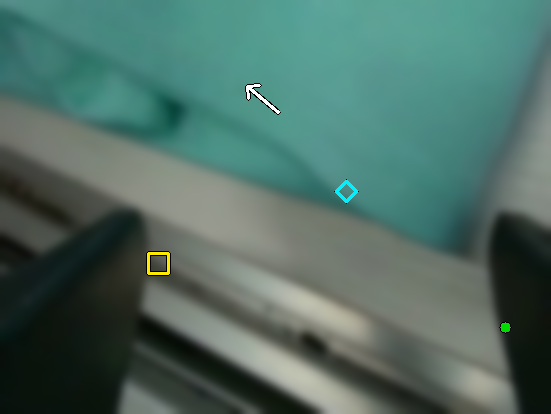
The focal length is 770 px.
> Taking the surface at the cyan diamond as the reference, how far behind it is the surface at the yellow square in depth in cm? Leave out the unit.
4.8
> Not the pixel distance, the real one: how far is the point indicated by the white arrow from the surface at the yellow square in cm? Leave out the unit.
5.7
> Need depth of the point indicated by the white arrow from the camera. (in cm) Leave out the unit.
16.6
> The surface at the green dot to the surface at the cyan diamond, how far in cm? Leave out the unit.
3.9
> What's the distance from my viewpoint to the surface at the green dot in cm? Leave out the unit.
13.6
